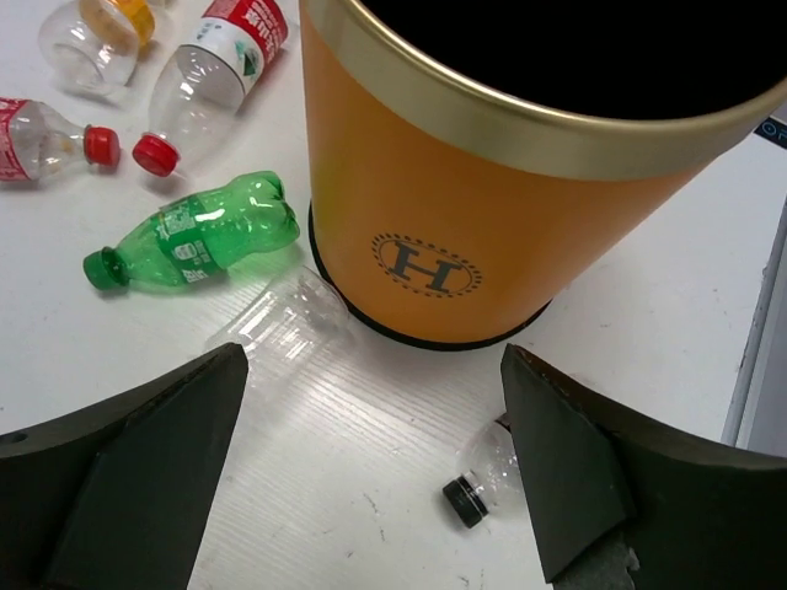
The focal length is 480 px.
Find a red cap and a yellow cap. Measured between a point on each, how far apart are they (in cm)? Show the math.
Red cap: pixel (154, 154), depth ~ 37.6 cm
Yellow cap: pixel (100, 19), depth ~ 41.3 cm
Gap in the image plane ~ 14.5 cm
Depth gap = 41.3 - 37.6 = 3.7 cm
Straight-line distance = sqrt(gap in the image plane**2 + depth gap**2) = sqrt(14.5**2 + 3.7**2) = 15.0 cm
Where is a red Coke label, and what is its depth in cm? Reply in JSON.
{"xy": [12, 171], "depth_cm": 37.2}
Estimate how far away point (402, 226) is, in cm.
24.0
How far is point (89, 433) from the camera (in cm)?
7.8
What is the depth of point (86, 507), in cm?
7.3
